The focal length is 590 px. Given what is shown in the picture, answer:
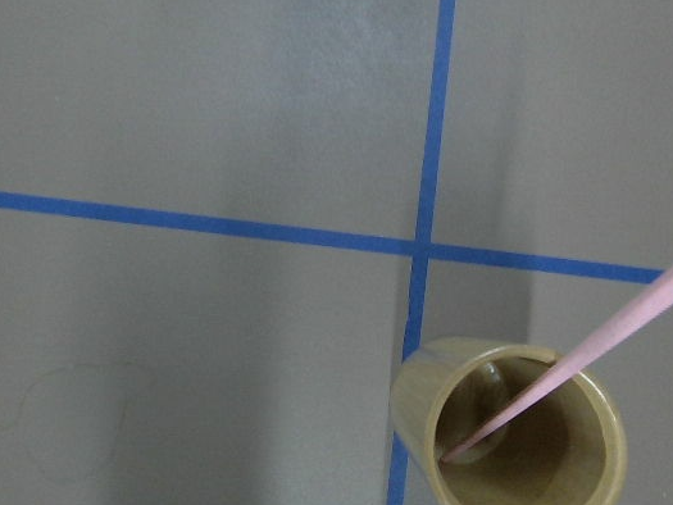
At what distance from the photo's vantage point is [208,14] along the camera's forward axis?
0.384 meters

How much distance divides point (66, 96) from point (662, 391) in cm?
41.6

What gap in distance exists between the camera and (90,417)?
355mm

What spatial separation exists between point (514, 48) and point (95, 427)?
354 millimetres

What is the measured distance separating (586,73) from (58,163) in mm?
341

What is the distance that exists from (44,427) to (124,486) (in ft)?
0.196

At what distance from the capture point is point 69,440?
353mm

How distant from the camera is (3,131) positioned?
37.2 cm

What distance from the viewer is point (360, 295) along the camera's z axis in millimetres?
367

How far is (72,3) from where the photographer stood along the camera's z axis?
1.254ft

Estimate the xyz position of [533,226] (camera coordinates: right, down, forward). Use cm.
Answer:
(12.5, -1.7, 37.4)

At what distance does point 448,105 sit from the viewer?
15.00 inches

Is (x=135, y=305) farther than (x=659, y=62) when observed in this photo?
No

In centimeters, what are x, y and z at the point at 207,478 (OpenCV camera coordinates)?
(-7.7, 13.5, 35.3)

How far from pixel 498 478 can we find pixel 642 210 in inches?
7.67

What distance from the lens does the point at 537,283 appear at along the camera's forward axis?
370 millimetres

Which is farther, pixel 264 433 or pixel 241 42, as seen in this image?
pixel 241 42

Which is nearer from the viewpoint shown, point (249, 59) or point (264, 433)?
point (264, 433)

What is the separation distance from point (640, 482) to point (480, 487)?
131 millimetres

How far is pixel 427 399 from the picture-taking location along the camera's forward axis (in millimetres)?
248

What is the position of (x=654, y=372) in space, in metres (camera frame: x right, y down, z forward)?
(0.198, 0.075, 0.366)
